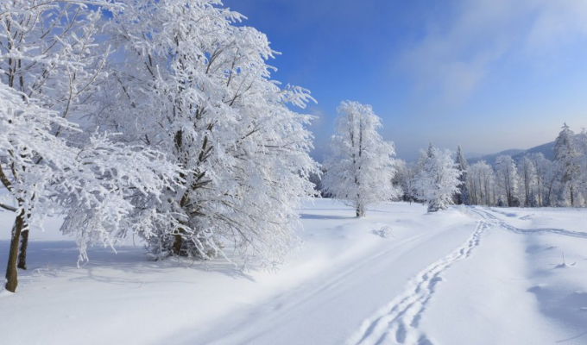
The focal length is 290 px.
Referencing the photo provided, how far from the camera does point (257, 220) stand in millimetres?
7488

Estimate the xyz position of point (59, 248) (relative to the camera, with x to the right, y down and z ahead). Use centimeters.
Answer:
(-728, 237, 913)

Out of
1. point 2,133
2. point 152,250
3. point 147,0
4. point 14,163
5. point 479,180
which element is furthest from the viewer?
point 479,180

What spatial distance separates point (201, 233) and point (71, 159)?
13.1ft

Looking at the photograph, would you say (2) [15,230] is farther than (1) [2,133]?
Yes

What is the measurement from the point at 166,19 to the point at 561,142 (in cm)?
5597

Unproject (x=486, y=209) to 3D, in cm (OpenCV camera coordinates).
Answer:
(3144, 598, 4794)

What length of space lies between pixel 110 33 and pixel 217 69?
249 centimetres

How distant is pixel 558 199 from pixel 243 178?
7143 centimetres

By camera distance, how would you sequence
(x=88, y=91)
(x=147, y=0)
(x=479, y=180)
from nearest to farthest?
1. (x=88, y=91)
2. (x=147, y=0)
3. (x=479, y=180)

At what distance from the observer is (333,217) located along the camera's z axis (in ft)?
72.7

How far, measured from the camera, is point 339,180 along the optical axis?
22.4m

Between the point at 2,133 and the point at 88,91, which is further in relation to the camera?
the point at 88,91

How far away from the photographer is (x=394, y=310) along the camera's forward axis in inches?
216

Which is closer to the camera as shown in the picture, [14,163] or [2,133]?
[2,133]

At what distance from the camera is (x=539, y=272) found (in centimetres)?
780

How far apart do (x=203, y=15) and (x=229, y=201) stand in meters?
4.50

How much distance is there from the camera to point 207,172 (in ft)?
21.4

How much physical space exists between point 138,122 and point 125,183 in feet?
9.89

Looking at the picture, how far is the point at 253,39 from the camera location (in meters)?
7.05

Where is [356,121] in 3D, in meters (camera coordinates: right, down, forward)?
(4.92, -3.99, 22.83)

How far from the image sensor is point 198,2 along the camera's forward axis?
6.94 meters

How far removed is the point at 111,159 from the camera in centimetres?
418
